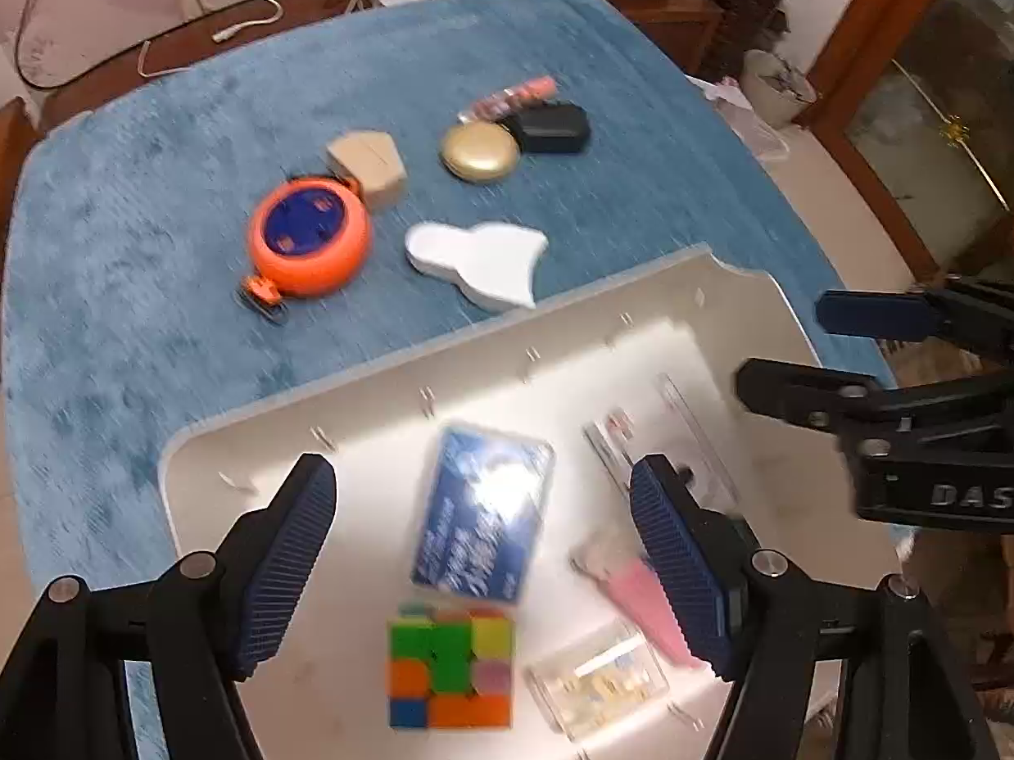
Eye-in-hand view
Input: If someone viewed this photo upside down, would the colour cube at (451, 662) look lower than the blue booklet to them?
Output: No
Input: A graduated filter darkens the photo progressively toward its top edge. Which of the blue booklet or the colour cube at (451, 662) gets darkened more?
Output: The blue booklet
